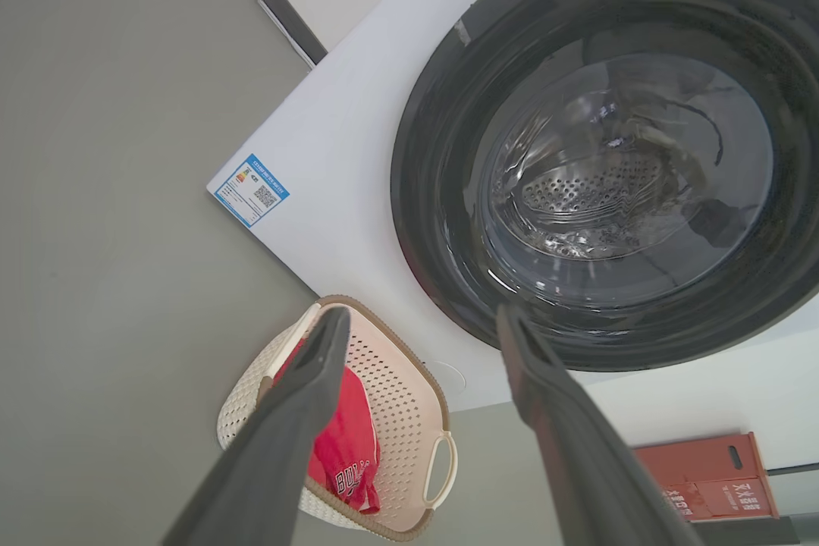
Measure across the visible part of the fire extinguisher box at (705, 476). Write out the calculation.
True size ≈ 27.7 cm
Opposite edges: (700, 440), (711, 520)
Apparent size = √((711 - 700)² + (520 - 440)²) = 81 px
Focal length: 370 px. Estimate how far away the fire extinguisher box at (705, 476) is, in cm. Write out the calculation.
Depth = focal length · true size / apparent size = 370 · 27.7 / 81 = 126.5 cm
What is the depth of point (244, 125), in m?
0.653
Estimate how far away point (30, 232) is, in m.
0.377
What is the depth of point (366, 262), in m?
0.543
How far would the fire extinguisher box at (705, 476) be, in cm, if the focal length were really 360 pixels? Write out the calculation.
Depth = focal length · true size / apparent size = 360 · 27.7 / 81 = 123.1 cm
